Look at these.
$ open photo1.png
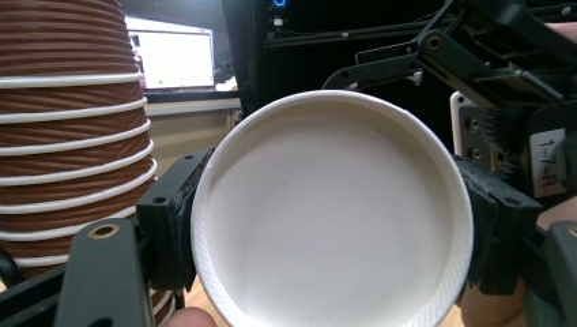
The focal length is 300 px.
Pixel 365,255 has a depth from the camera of 0.085 m.
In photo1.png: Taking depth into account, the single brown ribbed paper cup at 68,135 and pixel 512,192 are 0.171 m apart.
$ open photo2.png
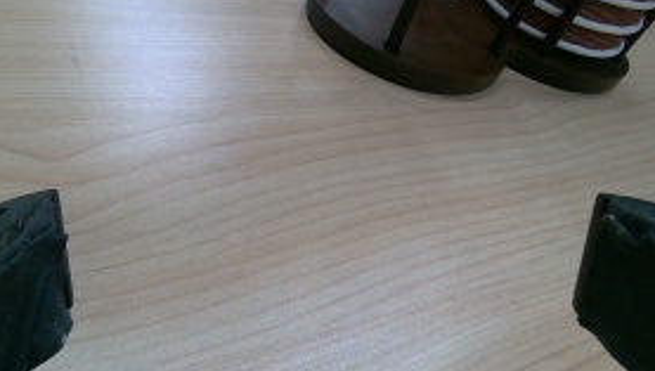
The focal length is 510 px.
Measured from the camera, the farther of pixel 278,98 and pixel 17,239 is pixel 278,98.
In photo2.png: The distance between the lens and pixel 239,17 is 0.235 m.
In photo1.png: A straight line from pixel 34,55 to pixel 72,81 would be 0.016 m long.
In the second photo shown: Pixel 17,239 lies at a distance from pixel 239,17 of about 0.190 m.
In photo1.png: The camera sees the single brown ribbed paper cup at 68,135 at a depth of 0.135 m.
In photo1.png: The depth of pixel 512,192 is 0.075 m.
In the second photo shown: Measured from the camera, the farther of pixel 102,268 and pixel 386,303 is pixel 386,303.
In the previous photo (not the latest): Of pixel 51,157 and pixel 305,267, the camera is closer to pixel 305,267.
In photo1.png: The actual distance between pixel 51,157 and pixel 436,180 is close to 0.159 m.
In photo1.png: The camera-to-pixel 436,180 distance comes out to 0.084 m.
